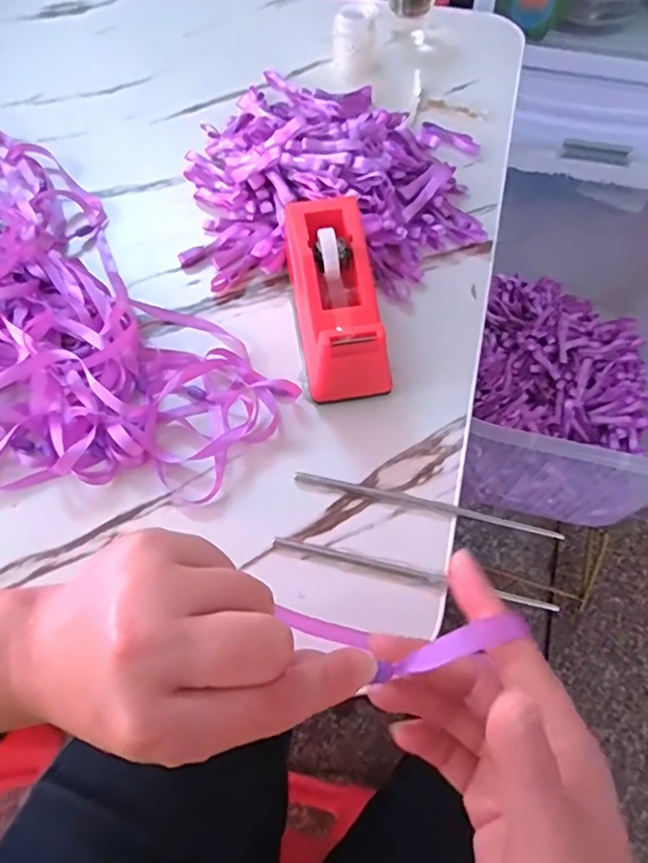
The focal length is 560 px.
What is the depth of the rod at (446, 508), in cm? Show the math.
Opposite edges: (295, 477), (561, 533)
Actual span: about 18.8 cm
Span in the image = sqrt((561 - 295)^2 + (533 - 477)^2) = 272 px
Depth = focal length * actual span / span in the image = 560 * 18.8 / 272 = 38.7 cm
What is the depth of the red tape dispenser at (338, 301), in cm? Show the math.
Opposite edges: (319, 199), (352, 399)
Actual span: about 15.1 cm
Span in the image = sqrt((352 - 319)^2 + (399 - 199)^2) = 203 px
Depth = focal length * actual span / span in the image = 560 * 15.1 / 203 = 41.7 cm
